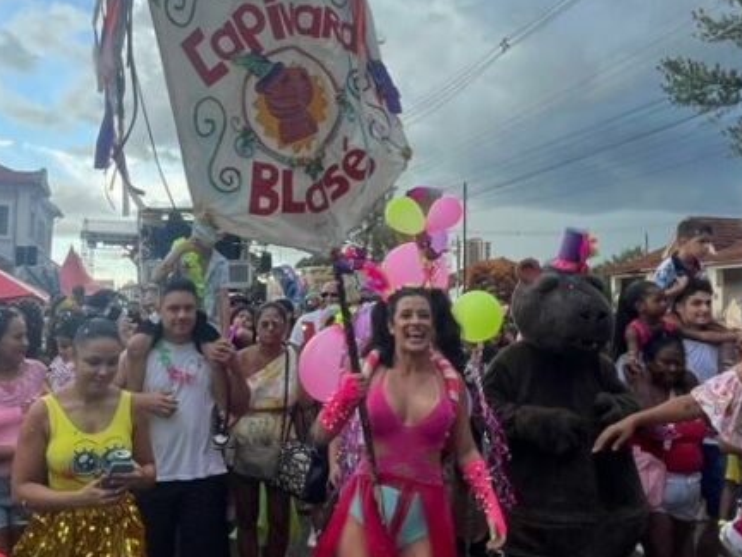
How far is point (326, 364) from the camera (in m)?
4.168
